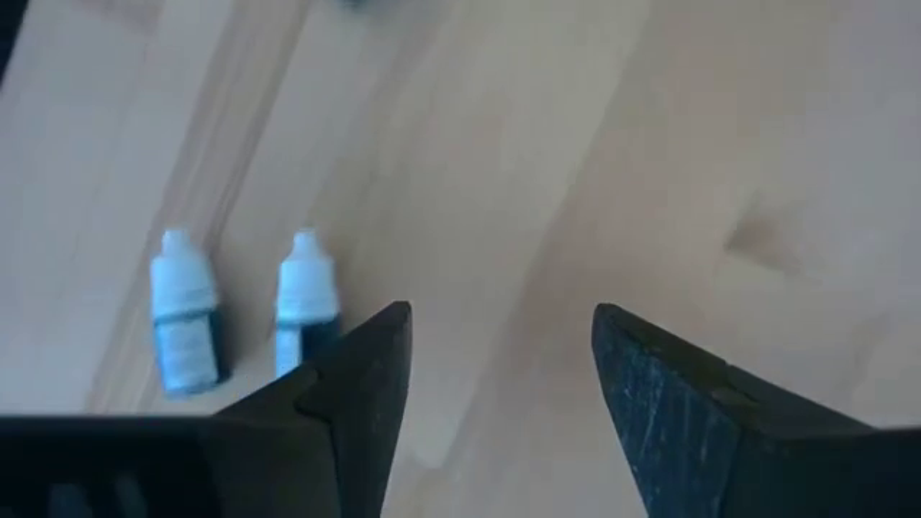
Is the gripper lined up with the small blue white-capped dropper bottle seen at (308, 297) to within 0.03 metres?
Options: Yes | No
No

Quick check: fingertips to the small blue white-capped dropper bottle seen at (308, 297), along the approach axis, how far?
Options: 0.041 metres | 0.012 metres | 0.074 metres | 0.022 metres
0.022 metres

